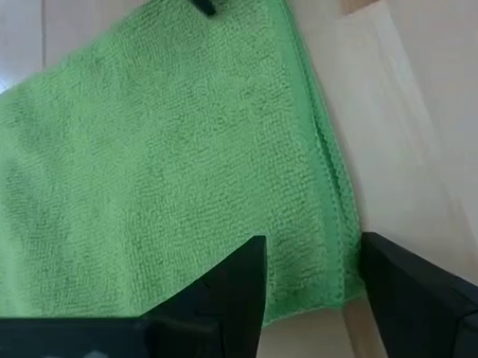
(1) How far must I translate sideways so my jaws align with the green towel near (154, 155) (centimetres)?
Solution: left by 6.4
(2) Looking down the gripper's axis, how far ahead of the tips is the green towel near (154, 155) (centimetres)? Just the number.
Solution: 4.4
